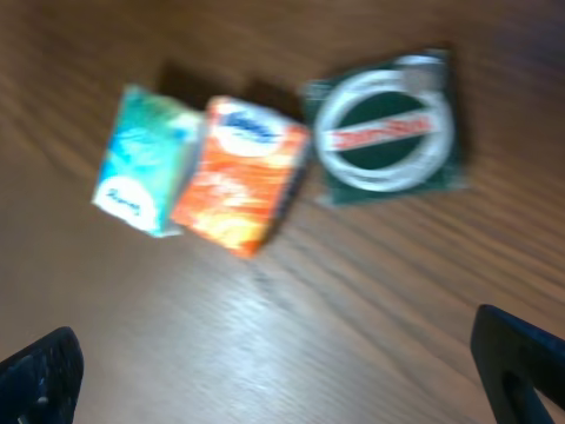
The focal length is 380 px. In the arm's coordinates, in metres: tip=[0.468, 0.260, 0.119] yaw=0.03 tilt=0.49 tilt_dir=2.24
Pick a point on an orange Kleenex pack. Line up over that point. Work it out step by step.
Orange Kleenex pack: at (227, 207)
Going straight down, the gripper lands at: (333, 264)
Error right in the picture: about -0.048 m
Error up in the picture: about 0.031 m
Picture right, in the arm's axes = (cos(yaw), sin(yaw)) = (cos(0.03), sin(0.03)) = (1.000, 0.030)
Picture up, in the arm's axes = (-sin(yaw), cos(yaw)) = (-0.030, 1.000)
Move = error right * picture right + error up * picture up = -0.048 * (1.000, 0.030) + 0.031 * (-0.030, 1.000) = (-0.049, 0.030) m
Goal = tip + move = (0.468, 0.260) + (-0.049, 0.030) = (0.419, 0.290) m
Distance to move = sqrt((-0.049)^2 + 0.030^2) = 0.057 m
Already lined up (within 0.02 m)? 0.057 >= 0.02, so no
